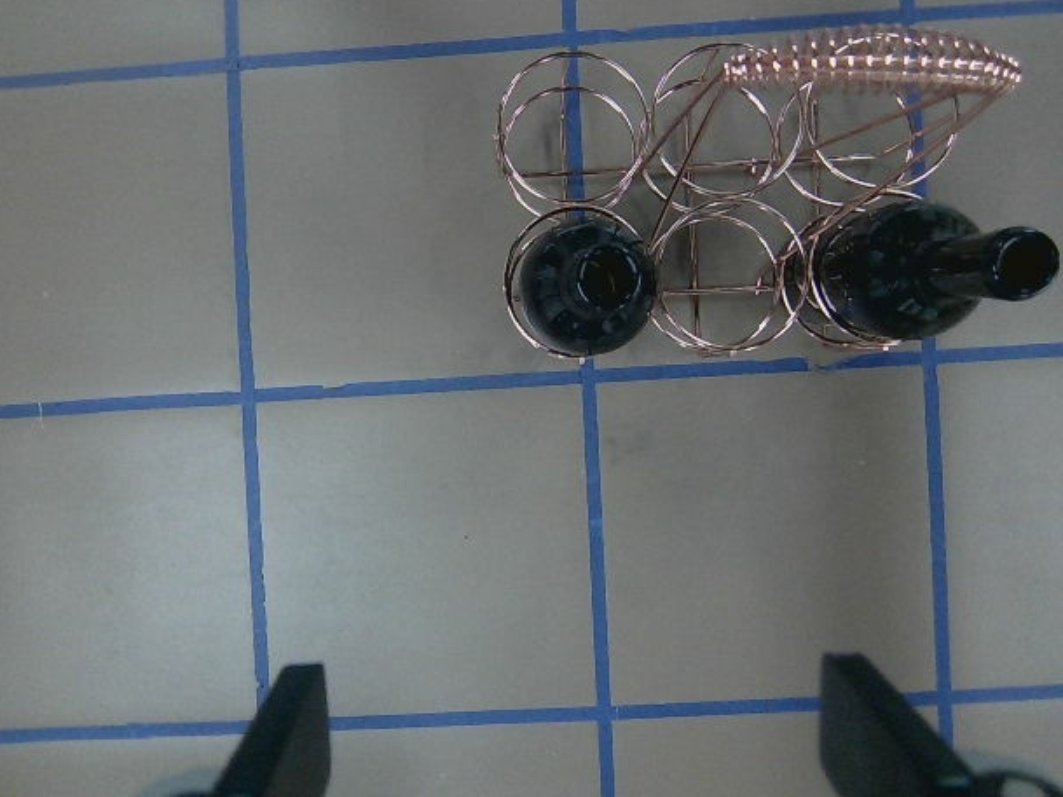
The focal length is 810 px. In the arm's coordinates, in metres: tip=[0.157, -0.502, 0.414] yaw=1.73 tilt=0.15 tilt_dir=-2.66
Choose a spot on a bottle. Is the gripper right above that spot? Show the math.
Bottle: at (910, 265)
Spot straight below the gripper: (556, 488)
Error right in the picture ≈ 0.174 m
Error up in the picture ≈ 0.123 m
Picture right, in the arm's axes = (cos(yaw), sin(yaw)) = (cos(1.73), sin(1.73)) = (-0.159, 0.987)
Picture up, in the arm's axes = (-sin(yaw), cos(yaw)) = (-0.987, -0.159)
Move = error right × picture right + error up × picture up = 0.174 × (-0.159, 0.987) + 0.123 × (-0.987, -0.159) = (-0.149, 0.152) m
Target = tip + move = (0.157, -0.502) + (-0.149, 0.152) = (0.008, -0.350) m
Length of the move = √((-0.149)² + 0.152²) = 0.213 m
Lined up (within 0.02 m)? 0.213 ≥ 0.02, so no
